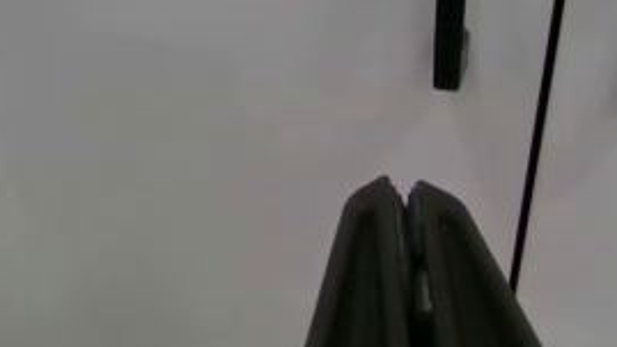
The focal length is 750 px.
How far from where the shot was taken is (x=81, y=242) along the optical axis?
16.94 inches

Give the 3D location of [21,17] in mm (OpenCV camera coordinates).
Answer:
(-128, -69, 354)

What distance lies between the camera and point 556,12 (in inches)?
10.91

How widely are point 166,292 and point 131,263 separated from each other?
0.085 ft

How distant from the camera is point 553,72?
0.288 metres

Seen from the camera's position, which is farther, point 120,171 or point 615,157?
point 120,171

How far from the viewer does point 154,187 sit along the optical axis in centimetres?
38.7

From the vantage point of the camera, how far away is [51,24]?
0.350m

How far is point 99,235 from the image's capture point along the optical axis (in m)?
0.421

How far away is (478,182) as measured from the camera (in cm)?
32.4

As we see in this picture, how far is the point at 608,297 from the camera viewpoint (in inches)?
13.26

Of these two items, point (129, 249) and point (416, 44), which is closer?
point (416, 44)

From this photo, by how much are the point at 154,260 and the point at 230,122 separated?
11.1cm

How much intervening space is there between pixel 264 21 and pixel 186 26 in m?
0.036

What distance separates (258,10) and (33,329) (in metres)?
0.292

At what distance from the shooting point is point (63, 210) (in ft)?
1.378

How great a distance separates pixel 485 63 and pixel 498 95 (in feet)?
0.048

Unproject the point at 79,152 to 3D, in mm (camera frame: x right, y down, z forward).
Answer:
(-114, -9, 391)

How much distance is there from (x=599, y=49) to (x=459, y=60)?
0.053 meters

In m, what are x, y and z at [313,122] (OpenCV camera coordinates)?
(0.003, -0.021, 0.334)

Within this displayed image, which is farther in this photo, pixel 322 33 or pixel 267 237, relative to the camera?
pixel 267 237
